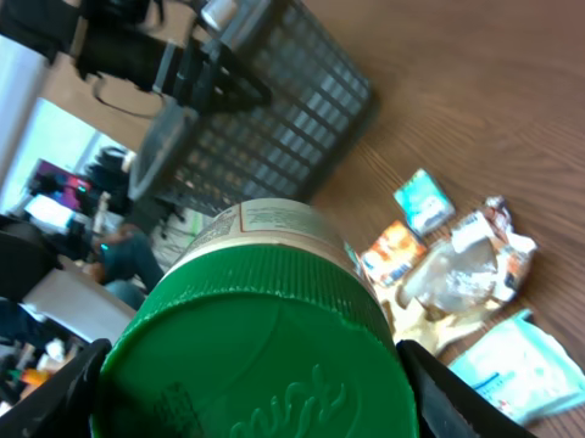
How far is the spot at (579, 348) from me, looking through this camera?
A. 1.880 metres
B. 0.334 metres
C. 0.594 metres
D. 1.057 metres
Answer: B. 0.334 metres
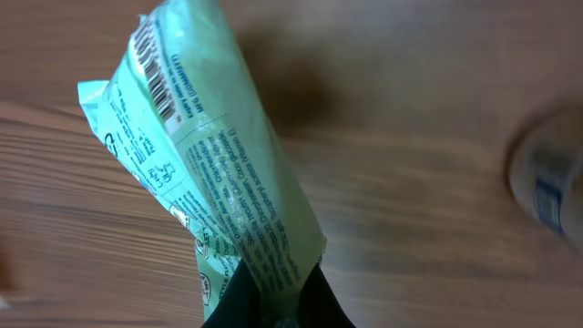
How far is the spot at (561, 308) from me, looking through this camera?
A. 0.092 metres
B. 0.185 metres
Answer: B. 0.185 metres
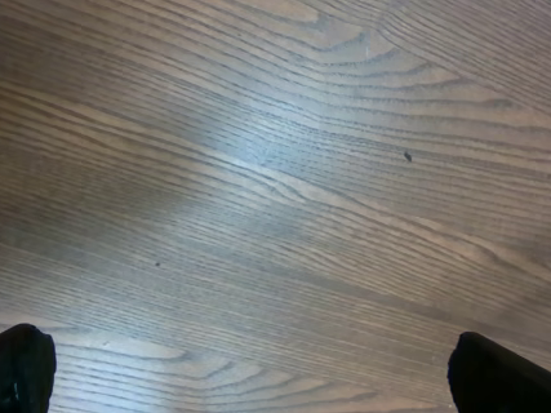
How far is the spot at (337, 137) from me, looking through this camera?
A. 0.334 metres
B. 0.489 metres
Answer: A. 0.334 metres
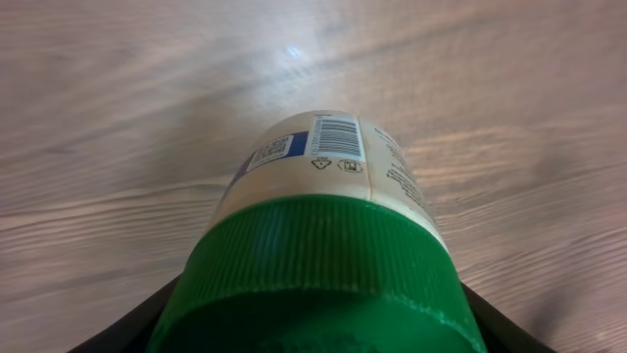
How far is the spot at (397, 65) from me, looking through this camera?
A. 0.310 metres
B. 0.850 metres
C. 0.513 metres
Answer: A. 0.310 metres
